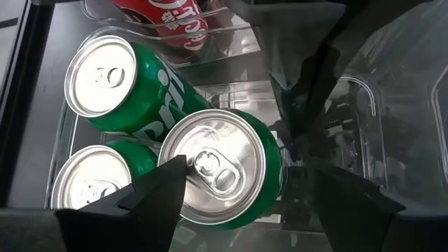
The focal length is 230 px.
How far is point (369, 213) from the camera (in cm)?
6.4
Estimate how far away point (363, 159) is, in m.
0.21
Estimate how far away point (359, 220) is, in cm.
6.9
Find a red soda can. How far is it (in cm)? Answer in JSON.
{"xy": [156, 11], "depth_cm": 19.7}
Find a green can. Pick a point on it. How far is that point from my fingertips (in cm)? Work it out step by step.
Where the fingertips would meet: pixel (247, 168), depth ≈ 11.0 cm
Green can: pixel (128, 93), depth ≈ 13.2 cm
Forward = object depth − fingertip depth = 13.2 − 11.0 = 2.2 cm
Right of the fingertips ≈ -6.7 cm
Down from the fingertips ≈ -3.9 cm
Total distance = √(forward² + right² + down²) = √(2.2² + (-6.7)² + (-3.9)²) = 8.1 cm
